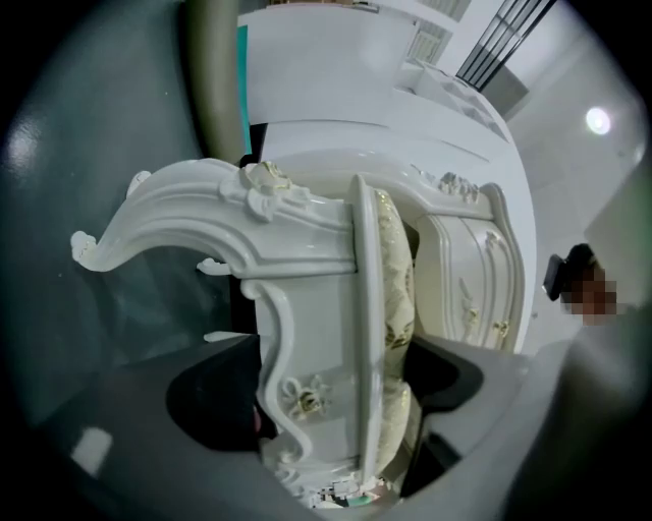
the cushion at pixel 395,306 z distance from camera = 7.1 centimetres
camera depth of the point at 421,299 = 17.2 centimetres
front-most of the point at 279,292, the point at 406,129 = the point at 279,292
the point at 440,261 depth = 16.3 centimetres
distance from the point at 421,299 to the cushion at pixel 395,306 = 13.4 centimetres
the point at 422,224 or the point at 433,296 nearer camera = the point at 433,296
